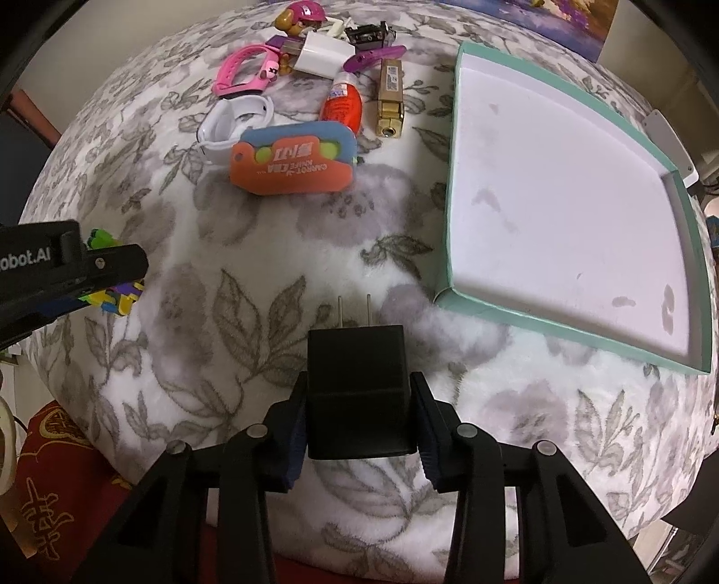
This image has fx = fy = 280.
* **distance between the surface at (499,143) and the surface at (550,232) (millimeters):** 69
* **the surface at (478,241) distance from lens (millimeters):** 132
* **depth to the surface at (363,264) (millimeters):** 135
* **camera-to-surface at (432,266) distance (millimeters):** 133
* **the surface at (398,241) camera depth (millimeters):** 136
* **true distance the surface at (363,264) to the surface at (478,241) (millimeters):** 62
